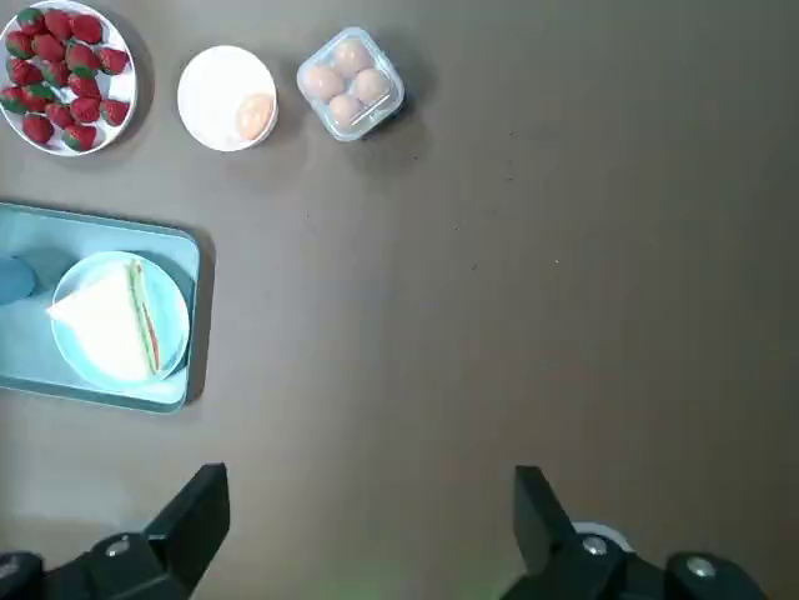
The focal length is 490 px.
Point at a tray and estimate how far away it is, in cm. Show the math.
Pixel: (48, 238)
Edge pixels: (79, 399), (106, 218)
Span in the image = sqrt((106 - 79)^2 + (399 - 218)^2) = 183 px
Physical span: about 25.4 cm
Depth = focal length * physical span / span in the image = 490 * 25.4 / 183 = 68.0 cm
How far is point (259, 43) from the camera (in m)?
0.596
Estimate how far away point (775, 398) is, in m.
0.620
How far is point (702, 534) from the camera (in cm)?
64.9
